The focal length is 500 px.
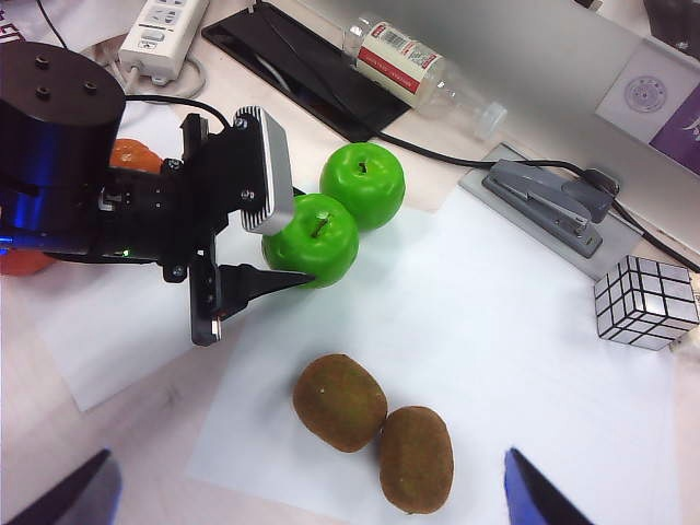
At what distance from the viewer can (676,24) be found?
64.5 cm

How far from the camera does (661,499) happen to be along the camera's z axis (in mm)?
394

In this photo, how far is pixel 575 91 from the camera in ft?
1.67

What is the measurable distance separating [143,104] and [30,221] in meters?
0.34

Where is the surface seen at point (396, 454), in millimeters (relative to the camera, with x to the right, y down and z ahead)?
(27, 131, 338)

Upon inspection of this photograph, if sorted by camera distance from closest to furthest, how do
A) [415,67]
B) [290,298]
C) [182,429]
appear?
[182,429] < [290,298] < [415,67]

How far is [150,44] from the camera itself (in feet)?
1.77

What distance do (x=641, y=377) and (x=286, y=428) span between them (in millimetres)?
318

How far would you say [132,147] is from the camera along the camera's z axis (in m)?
0.43

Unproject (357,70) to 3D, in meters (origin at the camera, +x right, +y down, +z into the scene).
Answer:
(0.001, -0.234, 0.612)

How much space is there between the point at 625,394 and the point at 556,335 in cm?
7.4

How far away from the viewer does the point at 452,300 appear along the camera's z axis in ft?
1.53

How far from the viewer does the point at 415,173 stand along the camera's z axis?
54.9 cm

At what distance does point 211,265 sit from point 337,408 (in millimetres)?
132

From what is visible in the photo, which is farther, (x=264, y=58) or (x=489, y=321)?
(x=264, y=58)

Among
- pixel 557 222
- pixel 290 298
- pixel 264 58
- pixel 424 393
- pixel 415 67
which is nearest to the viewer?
pixel 424 393

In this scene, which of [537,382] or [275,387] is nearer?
[275,387]

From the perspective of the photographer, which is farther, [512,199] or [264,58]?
[264,58]

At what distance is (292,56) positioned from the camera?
610 millimetres

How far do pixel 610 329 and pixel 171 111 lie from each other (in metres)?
0.50

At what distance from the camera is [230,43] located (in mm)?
617

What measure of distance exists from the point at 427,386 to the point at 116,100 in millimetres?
309

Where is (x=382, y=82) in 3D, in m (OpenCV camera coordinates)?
(0.030, -0.209, 0.585)
